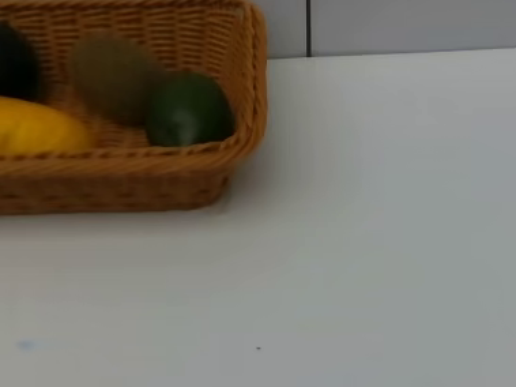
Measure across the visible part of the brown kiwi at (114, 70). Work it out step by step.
Real size ≈ 5.2 cm
Opposite edges: (96, 111), (128, 41)
Size in pixels = √((128 − 96)² + (111 − 41)²) = 77 px
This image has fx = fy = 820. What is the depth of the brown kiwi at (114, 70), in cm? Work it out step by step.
Depth = focal length × real size / size in pixels = 820 × 5.2 / 77 = 55.4 cm
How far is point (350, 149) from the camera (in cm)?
55.7
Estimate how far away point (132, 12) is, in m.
0.600
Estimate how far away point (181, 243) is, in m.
0.498
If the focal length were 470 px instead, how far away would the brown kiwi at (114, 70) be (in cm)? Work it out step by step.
Depth = focal length × real size / size in pixels = 470 × 5.2 / 77 = 31.7 cm
